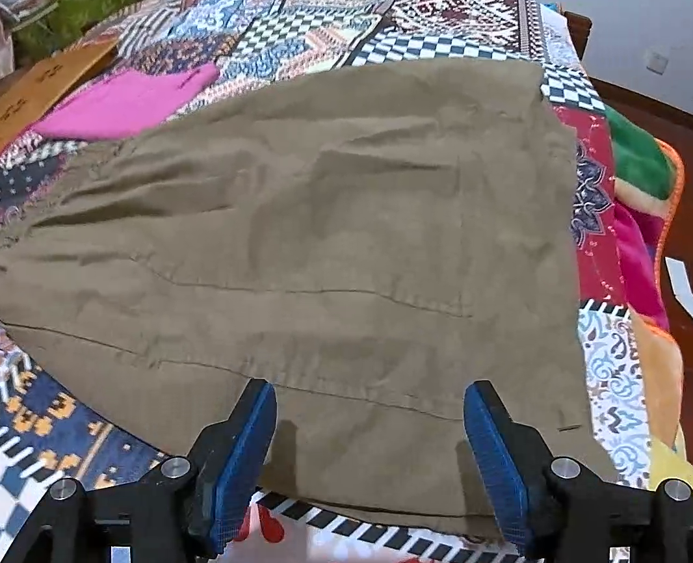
Depth check: which is nearer the camera, the spot at pixel (469, 111) or the spot at pixel (422, 440)? Reply in plain English. It's the spot at pixel (422, 440).
Find which of the spot at pixel (84, 245) and the spot at pixel (600, 56) lies farther from the camera. Reply in plain English. The spot at pixel (600, 56), I'd say.
I wonder if the spot at pixel (424, 133) is further away from the camera than the spot at pixel (554, 71). no
how far is the spot at pixel (422, 440) from the spot at pixel (469, 111) in real life
Give it in centimetres. Reply in plain English. It comes to 23.0 cm.
From this vantage point, how far off is the spot at pixel (308, 275)? Give it in centimetres. Reply in plain English. The spot at pixel (308, 275) sits about 19.6 cm away.
Could you tell me how far apart the spot at pixel (600, 56) and the spot at pixel (84, 245) really are? Give it in centimetres. Reply in plain English. About 181.0 cm.
